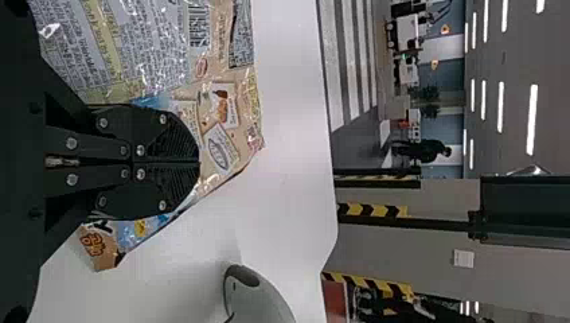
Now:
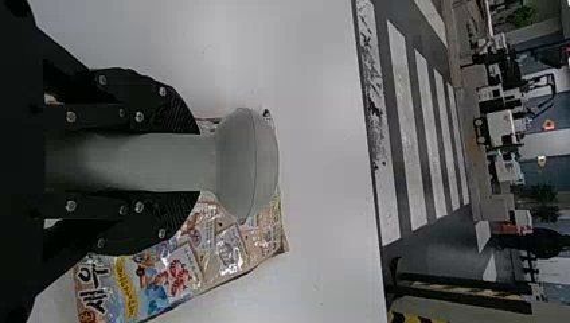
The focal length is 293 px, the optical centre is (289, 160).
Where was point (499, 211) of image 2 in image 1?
[398, 111]
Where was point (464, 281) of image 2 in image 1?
[370, 171]
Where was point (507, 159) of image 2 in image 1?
[409, 63]
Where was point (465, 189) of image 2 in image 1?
[374, 92]
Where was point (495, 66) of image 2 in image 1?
out of view
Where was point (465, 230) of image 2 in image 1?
[372, 129]
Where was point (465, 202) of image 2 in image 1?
[374, 104]
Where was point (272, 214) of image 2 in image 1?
[252, 108]
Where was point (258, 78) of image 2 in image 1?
out of view
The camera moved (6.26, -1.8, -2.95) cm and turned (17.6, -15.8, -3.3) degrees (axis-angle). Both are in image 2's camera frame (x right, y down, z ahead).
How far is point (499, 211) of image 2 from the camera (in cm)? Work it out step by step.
Match in image 1: (398, 111)
Lens distortion: small
Without the rotation = (398, 111) rotated by (-17.6, 15.8, 3.3) degrees = (504, 212)
Disparity in x = 504 - 499 = 5 px, too small to triangulate
Estimated depth ≈ 542.4 cm
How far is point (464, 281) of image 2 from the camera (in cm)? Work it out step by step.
Match in image 1: (370, 171)
Lens distortion: small
Without the rotation = (370, 171) rotated by (-17.6, 15.8, 3.3) degrees = (473, 282)
Disparity in x = 473 - 464 = 9 px, too small to triangulate
Estimated depth ≈ 219.5 cm
